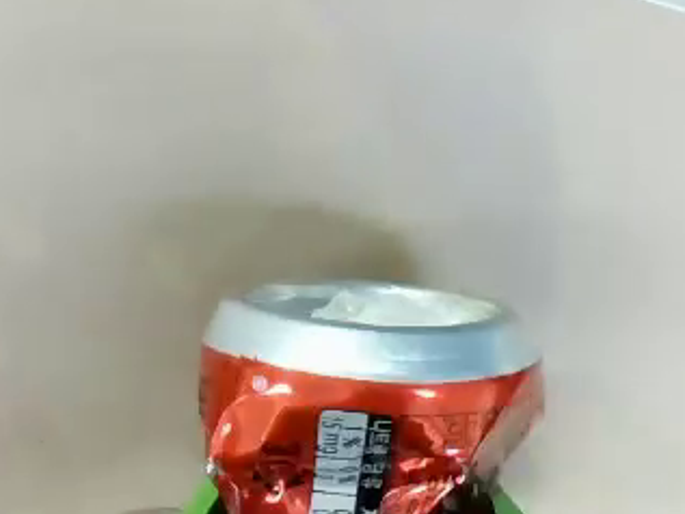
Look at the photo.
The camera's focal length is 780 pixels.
What's the straight distance from the surface at (182, 337) over to the surface at (273, 348)?

4.8 cm

Work out whether the surface at (543, 78) or the surface at (331, 346) is the more distant one.

the surface at (543, 78)

Please identify which of the surface at (415, 355) and the surface at (580, 150) is nearest the camera.

the surface at (415, 355)

What's the z-distance of the surface at (182, 337) from the camera?

14.5 cm

From the surface at (331, 346), how far is the surface at (580, 150)?

7.9 cm

